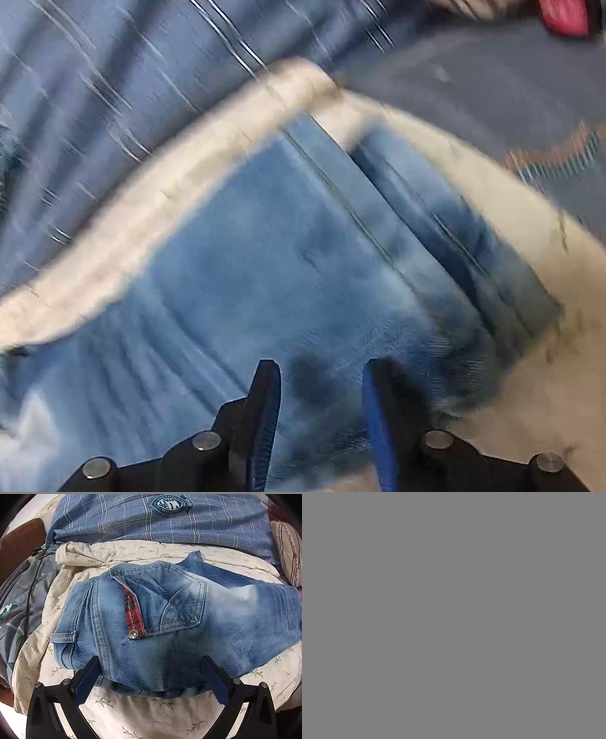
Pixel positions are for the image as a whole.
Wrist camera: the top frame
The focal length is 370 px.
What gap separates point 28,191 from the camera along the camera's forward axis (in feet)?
1.329

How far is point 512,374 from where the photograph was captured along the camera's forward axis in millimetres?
114

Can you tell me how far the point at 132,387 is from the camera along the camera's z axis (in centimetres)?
17.1

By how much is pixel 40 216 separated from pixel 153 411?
392 millimetres

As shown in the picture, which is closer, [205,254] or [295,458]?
[295,458]

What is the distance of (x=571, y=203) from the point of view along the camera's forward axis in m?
0.136

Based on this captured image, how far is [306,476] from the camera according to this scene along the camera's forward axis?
123 millimetres

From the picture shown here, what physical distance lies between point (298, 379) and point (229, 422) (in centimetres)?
5.4

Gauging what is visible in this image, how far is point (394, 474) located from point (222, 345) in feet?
0.349

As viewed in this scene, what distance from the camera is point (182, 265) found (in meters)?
0.180

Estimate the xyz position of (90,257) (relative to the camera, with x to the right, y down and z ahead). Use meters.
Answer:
(-0.228, 0.009, 0.353)

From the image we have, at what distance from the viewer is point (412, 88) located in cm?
24.7

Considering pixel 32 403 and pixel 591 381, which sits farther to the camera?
pixel 32 403

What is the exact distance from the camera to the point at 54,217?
0.391m

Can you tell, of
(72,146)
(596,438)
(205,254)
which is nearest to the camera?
(596,438)

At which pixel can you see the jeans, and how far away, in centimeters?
[250, 281], 15.9 centimeters

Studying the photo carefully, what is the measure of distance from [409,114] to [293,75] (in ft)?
0.407

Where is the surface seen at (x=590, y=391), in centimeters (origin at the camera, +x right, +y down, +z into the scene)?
(10.2, 5.0, 9.5)
